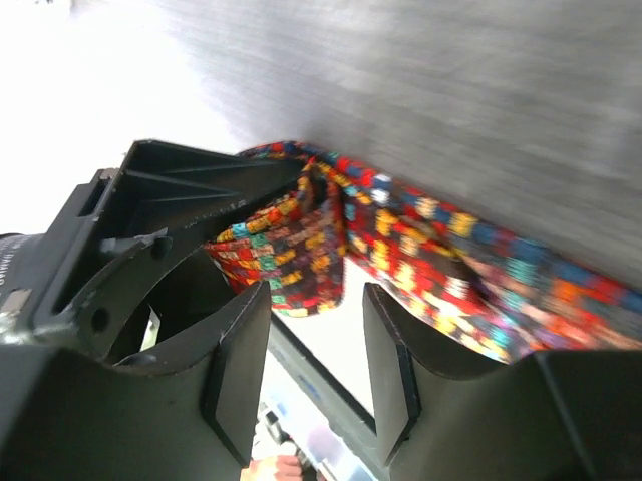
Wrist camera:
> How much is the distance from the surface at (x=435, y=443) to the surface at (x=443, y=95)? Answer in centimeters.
About 9.4 centimeters, straight-line.
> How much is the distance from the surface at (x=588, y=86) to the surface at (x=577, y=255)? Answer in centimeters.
About 4.6 centimeters, straight-line.
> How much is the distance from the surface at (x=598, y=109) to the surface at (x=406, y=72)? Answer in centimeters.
About 5.5 centimeters, straight-line.
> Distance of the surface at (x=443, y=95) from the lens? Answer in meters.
The surface at (x=443, y=95) sits about 0.115 meters away.
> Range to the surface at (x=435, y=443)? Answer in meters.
About 0.062 meters from the camera.
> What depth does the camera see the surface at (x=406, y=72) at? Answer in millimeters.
Roughly 122 millimeters.
